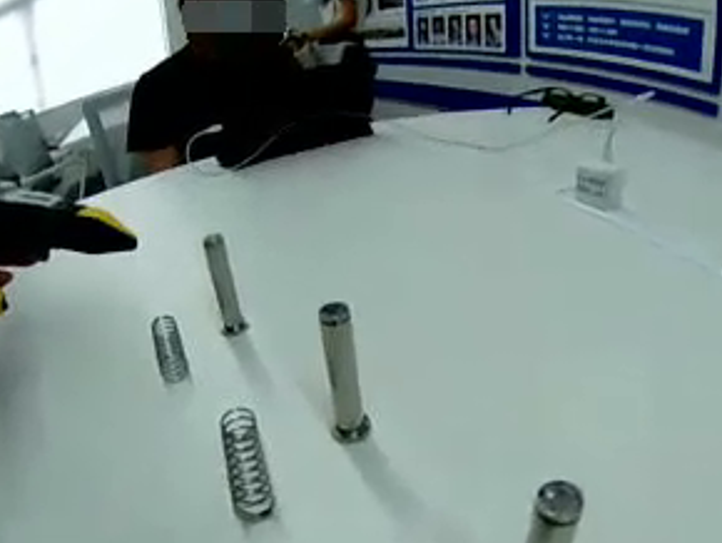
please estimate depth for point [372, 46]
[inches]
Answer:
Maybe 166.8 inches.
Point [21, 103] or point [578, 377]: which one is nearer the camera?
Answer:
The closer one is point [578, 377].
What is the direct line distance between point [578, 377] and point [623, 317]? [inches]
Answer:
The distance is about 2.8 inches.
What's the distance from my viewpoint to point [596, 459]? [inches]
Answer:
I'd estimate 7.1 inches.
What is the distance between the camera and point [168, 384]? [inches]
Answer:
Estimated at 10.0 inches.
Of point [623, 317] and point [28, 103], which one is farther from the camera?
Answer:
point [28, 103]
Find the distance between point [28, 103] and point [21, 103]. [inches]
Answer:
Approximately 2.7 inches.
